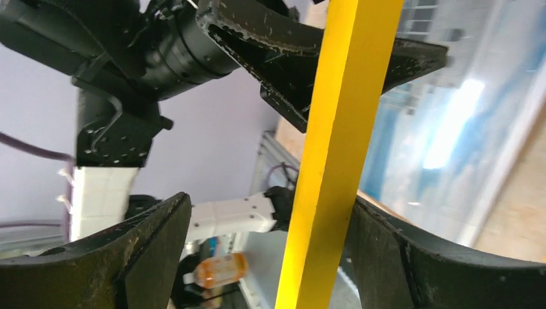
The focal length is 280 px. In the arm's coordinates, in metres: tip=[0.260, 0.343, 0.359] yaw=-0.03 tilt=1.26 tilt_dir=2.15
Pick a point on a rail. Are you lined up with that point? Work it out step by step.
Rail: at (335, 148)
Where the gripper would land if lowered vertically: (524, 178)
Error right in the image ≈ 0.047 m (as if seen from straight overhead; perspective puts the point's pixel left of the landing spot)
Error up in the image ≈ 0.022 m
Image right, in the arm's axes = (cos(yaw), sin(yaw)) = (cos(-0.03), sin(-0.03)) = (1.000, -0.030)
Image up, in the arm's axes = (-sin(yaw), cos(yaw)) = (0.030, 1.000)
Move = error right × image right + error up × image up = 0.047 × (1.000, -0.030) + 0.022 × (0.030, 1.000) = (0.048, 0.021) m
Target = tip + move = (0.260, 0.343) + (0.048, 0.021) = (0.308, 0.364) m
Distance to move = √(0.048² + 0.021²) = 0.052 m
Lined up (within 0.02 m)? 0.052 ≥ 0.02, so no
